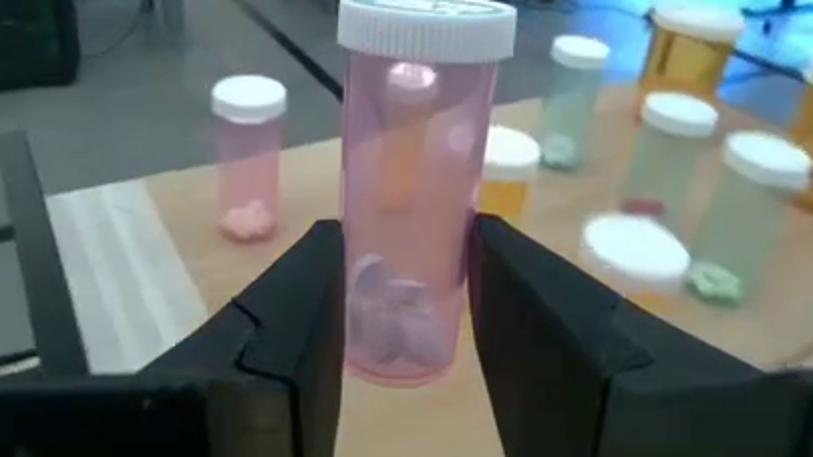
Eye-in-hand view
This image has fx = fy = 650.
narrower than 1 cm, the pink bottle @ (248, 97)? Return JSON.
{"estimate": false}
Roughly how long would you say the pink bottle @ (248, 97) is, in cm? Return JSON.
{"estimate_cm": 6.5}
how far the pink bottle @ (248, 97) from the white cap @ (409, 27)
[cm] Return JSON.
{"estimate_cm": 16.3}
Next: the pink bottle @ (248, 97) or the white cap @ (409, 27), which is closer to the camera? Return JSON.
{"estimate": "white cap"}
